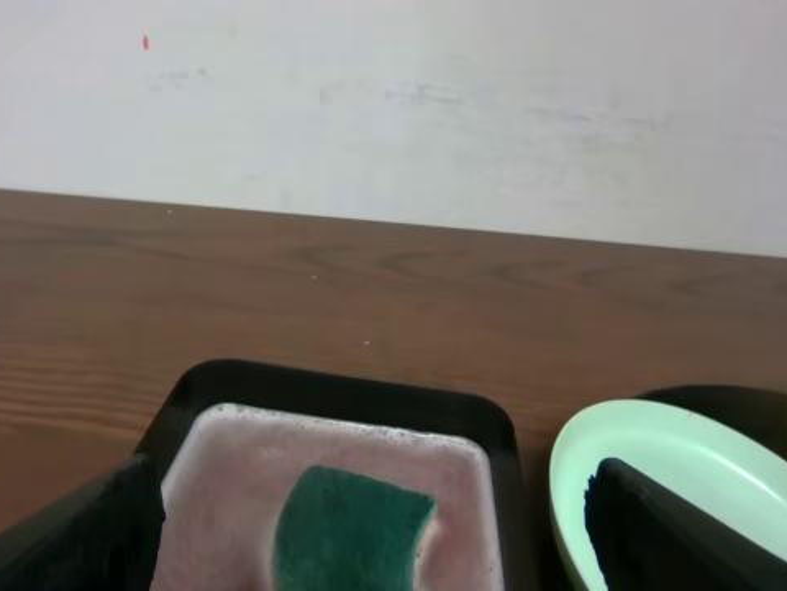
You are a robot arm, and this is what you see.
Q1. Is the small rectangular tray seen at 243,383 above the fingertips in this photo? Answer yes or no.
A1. yes

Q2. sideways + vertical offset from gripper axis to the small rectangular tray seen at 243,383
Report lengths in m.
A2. left 0.078 m, down 0.111 m

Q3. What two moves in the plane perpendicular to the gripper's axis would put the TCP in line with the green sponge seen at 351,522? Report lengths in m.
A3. left 0.011 m, down 0.123 m

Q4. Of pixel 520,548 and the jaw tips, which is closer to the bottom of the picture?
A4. pixel 520,548

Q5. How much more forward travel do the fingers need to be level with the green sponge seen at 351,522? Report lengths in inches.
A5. roughly 3.9 in

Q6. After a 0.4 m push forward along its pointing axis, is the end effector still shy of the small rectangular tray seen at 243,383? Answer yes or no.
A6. no

